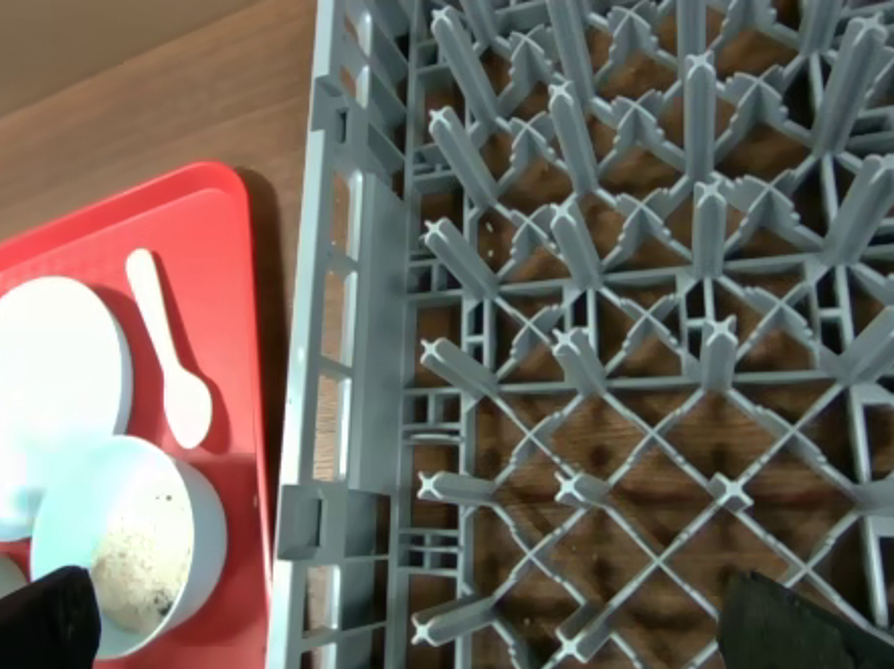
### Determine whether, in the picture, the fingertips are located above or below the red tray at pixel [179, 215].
Below.

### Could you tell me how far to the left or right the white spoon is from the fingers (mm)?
Left by 139 mm.

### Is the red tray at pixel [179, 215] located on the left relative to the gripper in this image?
Yes.

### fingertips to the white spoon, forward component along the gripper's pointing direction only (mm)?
288 mm.

